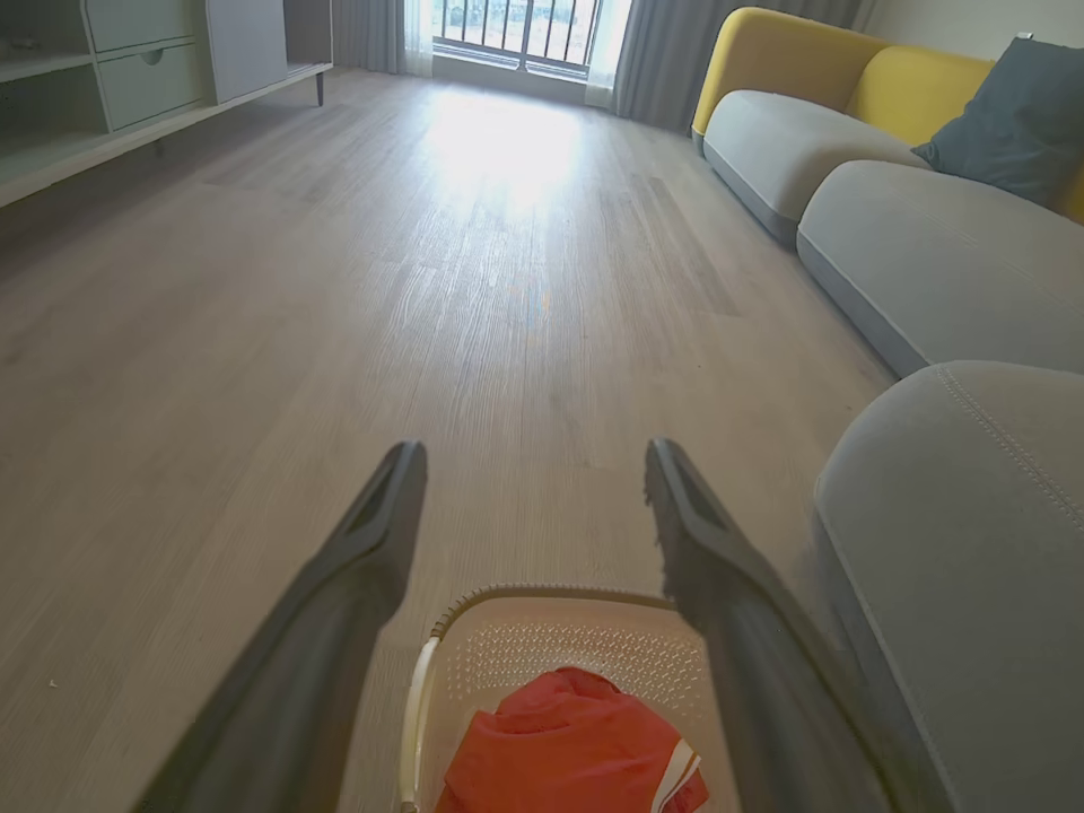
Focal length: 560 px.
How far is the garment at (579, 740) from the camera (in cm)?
46.3
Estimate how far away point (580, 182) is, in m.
1.977
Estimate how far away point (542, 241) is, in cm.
149.1
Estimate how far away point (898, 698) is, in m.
0.505
